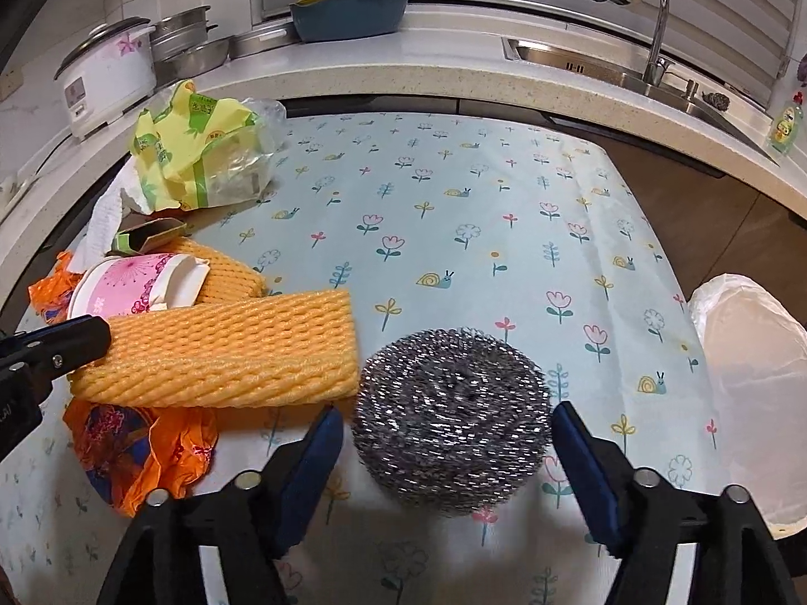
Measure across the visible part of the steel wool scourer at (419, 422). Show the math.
Actual span ~ 6.9 cm
Edges: (350, 424), (548, 420)
Apparent span = sqrt((548 - 350)**2 + (424 - 420)**2) = 198 px
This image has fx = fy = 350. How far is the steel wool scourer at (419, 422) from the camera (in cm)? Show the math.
Depth = focal length * actual span / apparent span = 350 * 6.9 / 198 = 12.2 cm
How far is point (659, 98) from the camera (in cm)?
62.1
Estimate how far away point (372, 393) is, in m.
0.121
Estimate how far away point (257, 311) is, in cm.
14.0
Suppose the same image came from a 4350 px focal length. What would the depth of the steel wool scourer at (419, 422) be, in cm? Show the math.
Depth = focal length * actual span / apparent span = 4350 * 6.9 / 198 = 151.6 cm
